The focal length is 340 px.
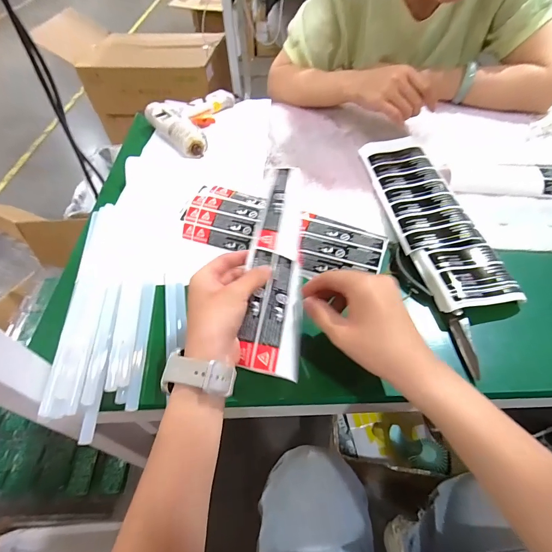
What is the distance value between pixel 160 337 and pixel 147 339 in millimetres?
15

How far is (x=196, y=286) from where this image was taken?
0.31 meters

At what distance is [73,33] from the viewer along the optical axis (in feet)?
6.12

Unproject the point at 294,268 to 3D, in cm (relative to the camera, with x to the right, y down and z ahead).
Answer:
(2.0, -0.8, 35.8)

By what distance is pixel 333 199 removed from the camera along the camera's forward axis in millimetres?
475

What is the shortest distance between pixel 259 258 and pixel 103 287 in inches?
7.66

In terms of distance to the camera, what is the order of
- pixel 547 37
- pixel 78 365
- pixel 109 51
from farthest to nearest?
pixel 109 51 > pixel 547 37 > pixel 78 365

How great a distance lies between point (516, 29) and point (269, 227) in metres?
0.58

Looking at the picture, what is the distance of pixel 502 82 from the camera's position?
57.4 centimetres

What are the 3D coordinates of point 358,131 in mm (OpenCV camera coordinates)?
(146, -256, 598)

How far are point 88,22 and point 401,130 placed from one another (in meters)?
2.20

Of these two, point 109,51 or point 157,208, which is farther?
point 109,51

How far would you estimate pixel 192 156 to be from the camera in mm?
559

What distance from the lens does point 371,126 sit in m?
0.60

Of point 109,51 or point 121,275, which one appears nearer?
point 121,275

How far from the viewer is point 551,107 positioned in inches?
24.10

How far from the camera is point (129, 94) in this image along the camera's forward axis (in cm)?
170.0

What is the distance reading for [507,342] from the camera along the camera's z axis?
55.6 cm

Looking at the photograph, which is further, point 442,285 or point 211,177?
point 211,177

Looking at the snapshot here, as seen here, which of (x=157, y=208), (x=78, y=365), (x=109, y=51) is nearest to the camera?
(x=78, y=365)

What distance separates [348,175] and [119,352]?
39.1 centimetres

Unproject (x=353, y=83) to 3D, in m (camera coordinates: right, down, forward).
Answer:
(0.121, -0.303, 0.528)

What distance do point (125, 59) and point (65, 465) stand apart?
1731mm
